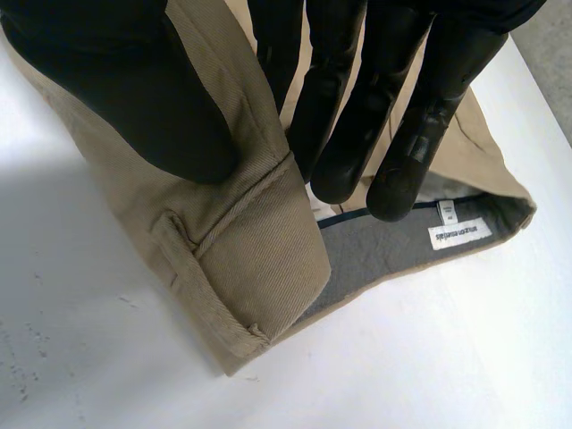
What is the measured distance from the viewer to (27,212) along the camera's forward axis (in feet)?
0.419

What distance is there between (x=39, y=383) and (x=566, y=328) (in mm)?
428

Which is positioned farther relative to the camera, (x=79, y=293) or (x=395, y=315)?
(x=395, y=315)

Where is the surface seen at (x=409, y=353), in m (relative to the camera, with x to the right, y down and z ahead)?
(0.076, 0.084, 0.208)

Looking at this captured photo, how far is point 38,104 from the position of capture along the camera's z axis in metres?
0.144

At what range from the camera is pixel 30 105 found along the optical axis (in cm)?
14.2

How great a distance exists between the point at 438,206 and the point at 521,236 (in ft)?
0.512

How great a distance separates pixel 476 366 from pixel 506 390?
0.117 feet

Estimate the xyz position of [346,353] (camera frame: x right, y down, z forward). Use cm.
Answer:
(3.3, 7.4, 18.3)

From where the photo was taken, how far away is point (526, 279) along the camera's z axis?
1.080 ft

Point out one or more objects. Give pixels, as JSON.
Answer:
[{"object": "waistband", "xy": [260, 259]}]

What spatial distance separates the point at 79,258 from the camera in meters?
0.132

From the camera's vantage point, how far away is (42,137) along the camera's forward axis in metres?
0.140

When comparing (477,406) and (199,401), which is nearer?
(199,401)

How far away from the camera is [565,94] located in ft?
1.958

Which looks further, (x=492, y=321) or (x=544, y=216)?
(x=544, y=216)

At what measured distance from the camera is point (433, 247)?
0.248 meters

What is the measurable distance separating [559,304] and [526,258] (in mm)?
63
